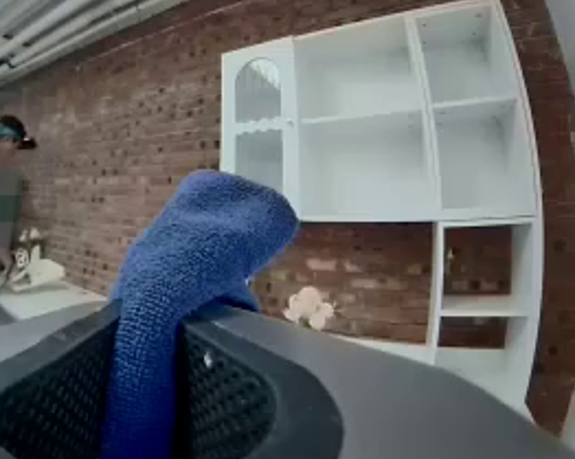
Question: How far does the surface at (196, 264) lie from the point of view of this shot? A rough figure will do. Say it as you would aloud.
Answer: eight centimetres

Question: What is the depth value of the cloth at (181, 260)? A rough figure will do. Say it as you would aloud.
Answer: eight centimetres

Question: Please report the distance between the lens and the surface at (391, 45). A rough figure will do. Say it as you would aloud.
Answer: one hundred fifteen centimetres

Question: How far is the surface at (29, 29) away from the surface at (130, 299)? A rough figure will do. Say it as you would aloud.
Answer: two hundred fifty-five centimetres

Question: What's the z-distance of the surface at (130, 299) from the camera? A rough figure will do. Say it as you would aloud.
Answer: eight centimetres

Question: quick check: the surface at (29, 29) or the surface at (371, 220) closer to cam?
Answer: the surface at (371, 220)

